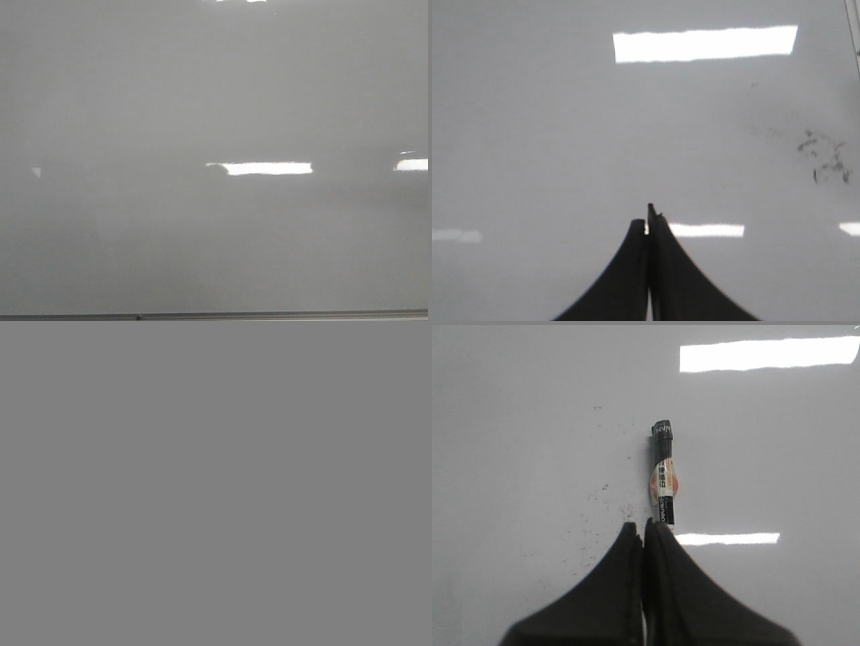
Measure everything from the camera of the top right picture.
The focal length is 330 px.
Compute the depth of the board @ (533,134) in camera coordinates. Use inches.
15.1 in

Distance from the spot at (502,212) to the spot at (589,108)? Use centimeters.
15.0 cm

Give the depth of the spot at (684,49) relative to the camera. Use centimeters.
39.9 cm

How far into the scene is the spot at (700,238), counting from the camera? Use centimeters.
34.3 cm

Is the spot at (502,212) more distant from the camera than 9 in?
Yes

